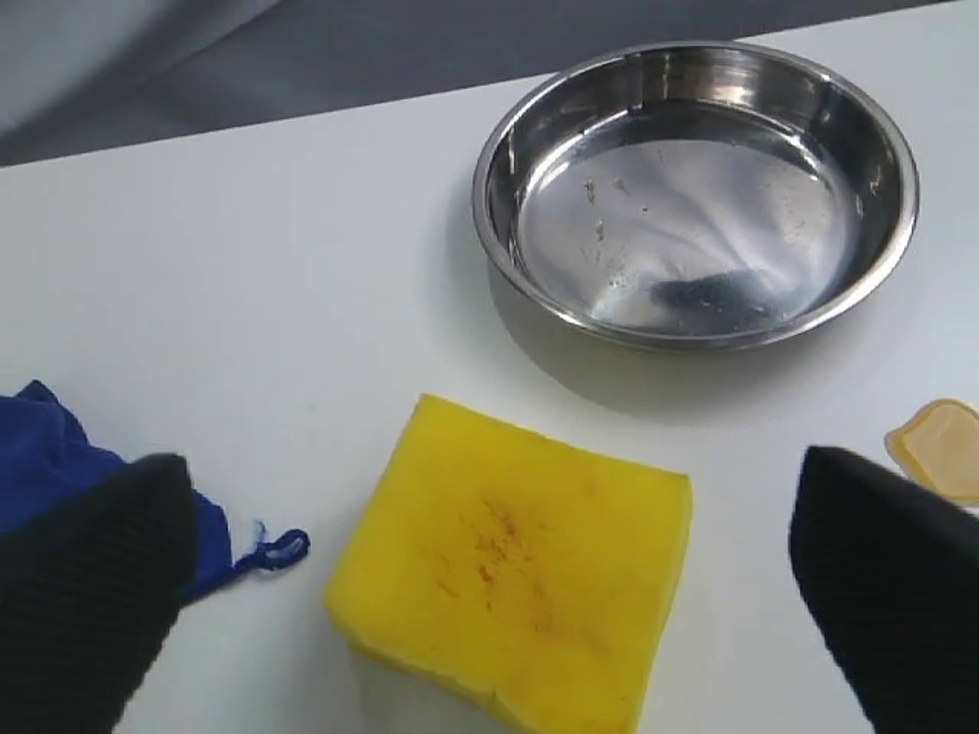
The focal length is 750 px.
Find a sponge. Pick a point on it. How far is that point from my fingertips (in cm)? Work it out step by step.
Where the fingertips would meet: pixel (497, 532), depth ≈ 12.0 cm
Sponge: pixel (508, 572), depth ≈ 28.5 cm
Ahead = object depth - fingertip depth = 28.5 - 12.0 = 16.5 cm
Right of the fingertips ≈ 0.7 cm
Down from the fingertips ≈ 5.9 cm
Total distance = sqrt(ahead^2 + right^2 + down^2) = sqrt(16.5^2 + 0.7^2 + 5.9^2) = 17.5 cm
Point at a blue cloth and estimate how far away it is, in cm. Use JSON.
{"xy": [49, 459], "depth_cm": 38.5}
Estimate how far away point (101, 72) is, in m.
1.012
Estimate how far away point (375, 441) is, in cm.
39.8
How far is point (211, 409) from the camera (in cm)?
42.6
